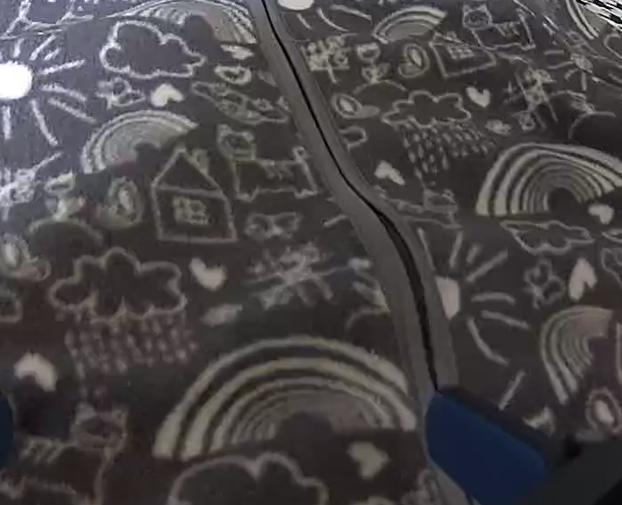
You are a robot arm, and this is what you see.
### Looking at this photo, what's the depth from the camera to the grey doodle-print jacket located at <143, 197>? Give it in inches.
8.0 inches

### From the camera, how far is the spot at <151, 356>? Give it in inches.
6.7 inches

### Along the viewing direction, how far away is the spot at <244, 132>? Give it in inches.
9.2 inches

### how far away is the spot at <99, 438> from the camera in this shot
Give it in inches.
6.2 inches

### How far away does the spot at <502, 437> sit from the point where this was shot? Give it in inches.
4.3 inches

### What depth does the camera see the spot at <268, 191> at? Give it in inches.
8.7 inches

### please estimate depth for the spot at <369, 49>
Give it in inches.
11.0 inches

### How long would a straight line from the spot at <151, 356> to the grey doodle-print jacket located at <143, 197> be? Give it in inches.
2.2 inches

